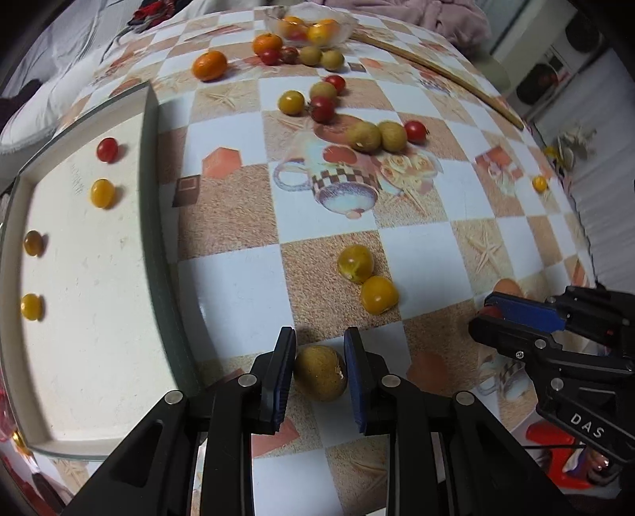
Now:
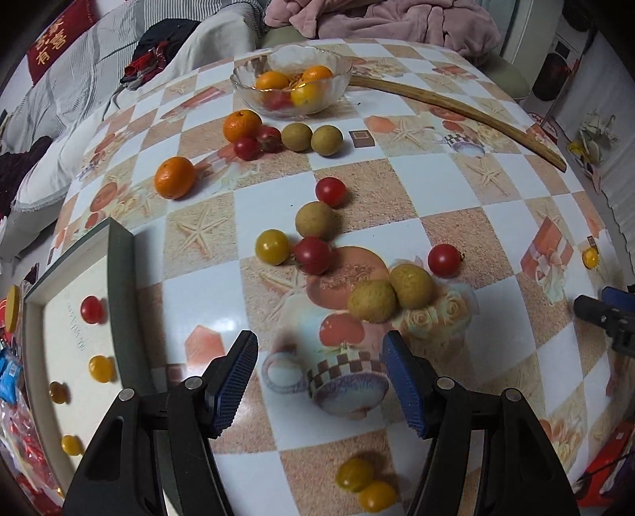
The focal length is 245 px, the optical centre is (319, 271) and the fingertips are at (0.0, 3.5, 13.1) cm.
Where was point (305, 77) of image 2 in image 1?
[320, 23]
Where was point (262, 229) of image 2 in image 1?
[285, 90]
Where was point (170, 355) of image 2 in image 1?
[184, 170]
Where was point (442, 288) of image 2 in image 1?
[413, 149]
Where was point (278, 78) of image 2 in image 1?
[298, 21]
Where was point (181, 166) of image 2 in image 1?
[219, 58]
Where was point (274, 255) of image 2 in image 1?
[293, 106]
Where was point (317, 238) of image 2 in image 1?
[327, 98]
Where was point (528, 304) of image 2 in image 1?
[483, 184]
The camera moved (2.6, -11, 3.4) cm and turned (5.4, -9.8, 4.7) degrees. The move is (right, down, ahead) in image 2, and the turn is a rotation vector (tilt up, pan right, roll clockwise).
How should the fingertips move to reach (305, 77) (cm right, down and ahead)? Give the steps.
Match in image 1: (320, 23)
Lens distortion: too large to triangulate
Depth by eye ≈ 20.5 cm
Right of the camera ≈ -1.6 cm
Down from the camera ≈ -21.0 cm
Offset = (right, down, depth) - fingertips = (-1.6, -21.0, 20.5) - (0.0, 3.5, 13.1) = (-1.6, -24.5, 7.4) cm
Between the fingers? no
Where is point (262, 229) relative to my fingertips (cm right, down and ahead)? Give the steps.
Match in image 1: (285, 90)
Lens distortion: too large to triangulate
Depth by eye ≈ 17.0 cm
Right of the camera ≈ -4.1 cm
Down from the camera ≈ -3.0 cm
Offset = (right, down, depth) - fingertips = (-4.1, -3.0, 17.0) - (0.0, 3.5, 13.1) = (-4.1, -6.5, 3.9) cm
Between the fingers? no
